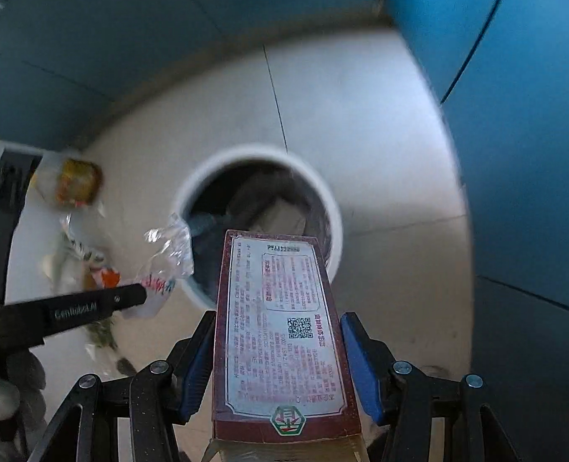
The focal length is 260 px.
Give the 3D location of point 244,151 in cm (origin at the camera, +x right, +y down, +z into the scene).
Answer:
(-5.2, -10.5, 33.1)

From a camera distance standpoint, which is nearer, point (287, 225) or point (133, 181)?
point (287, 225)

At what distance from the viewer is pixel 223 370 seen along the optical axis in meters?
0.083

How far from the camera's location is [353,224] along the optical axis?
21.82 inches

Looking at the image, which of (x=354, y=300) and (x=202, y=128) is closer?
(x=354, y=300)

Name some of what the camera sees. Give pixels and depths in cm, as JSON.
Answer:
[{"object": "bin", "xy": [334, 218], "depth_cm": 30.0}]

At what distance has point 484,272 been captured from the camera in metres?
0.392

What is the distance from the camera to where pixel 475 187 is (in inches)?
15.13

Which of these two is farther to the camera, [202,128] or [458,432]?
[202,128]

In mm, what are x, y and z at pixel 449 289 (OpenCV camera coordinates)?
(376, 126, 494)

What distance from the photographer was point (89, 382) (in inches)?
2.20

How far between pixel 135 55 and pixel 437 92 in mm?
717

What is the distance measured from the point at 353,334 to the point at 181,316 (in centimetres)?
68.2

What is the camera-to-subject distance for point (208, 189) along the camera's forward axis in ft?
1.184

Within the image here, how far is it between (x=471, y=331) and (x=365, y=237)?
0.362 meters

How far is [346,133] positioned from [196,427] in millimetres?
992

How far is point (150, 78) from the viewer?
0.603 meters

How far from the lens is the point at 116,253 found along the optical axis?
2.422ft
